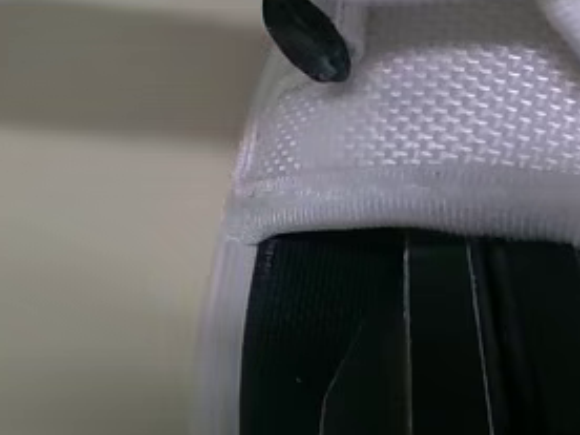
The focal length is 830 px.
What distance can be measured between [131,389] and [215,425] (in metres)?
0.011

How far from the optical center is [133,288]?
10.8 cm

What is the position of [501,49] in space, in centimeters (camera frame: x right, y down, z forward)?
(2.0, -1.6, 7.4)

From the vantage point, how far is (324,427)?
0.068m

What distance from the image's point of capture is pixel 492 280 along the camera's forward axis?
2.76 inches

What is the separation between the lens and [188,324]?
107 millimetres

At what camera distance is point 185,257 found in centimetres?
11.0

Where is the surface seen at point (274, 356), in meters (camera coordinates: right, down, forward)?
(-0.001, 0.015, 0.091)

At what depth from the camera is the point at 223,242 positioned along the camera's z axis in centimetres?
10.7

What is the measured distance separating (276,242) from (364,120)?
1.8 centimetres

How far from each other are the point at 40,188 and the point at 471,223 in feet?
0.189

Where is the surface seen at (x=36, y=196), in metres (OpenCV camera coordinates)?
(-0.031, -0.003, 0.109)

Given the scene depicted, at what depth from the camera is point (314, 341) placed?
0.293 ft

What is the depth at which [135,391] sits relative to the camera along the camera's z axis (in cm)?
10.5

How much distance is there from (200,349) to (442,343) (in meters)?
0.047

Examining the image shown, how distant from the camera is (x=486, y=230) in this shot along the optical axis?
78 mm
